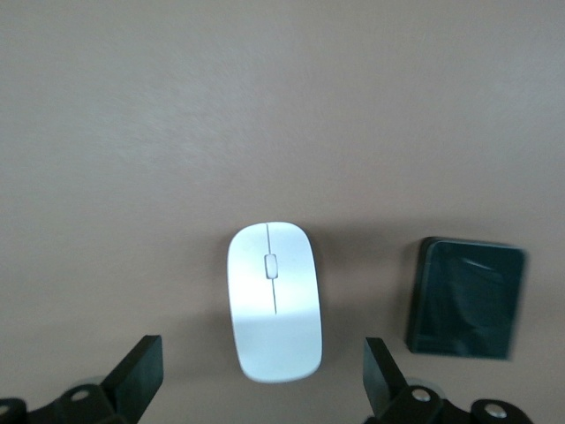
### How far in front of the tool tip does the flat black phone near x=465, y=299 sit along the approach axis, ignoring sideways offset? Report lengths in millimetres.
52

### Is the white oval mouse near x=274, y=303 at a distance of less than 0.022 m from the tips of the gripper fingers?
No

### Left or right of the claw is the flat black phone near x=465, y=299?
right

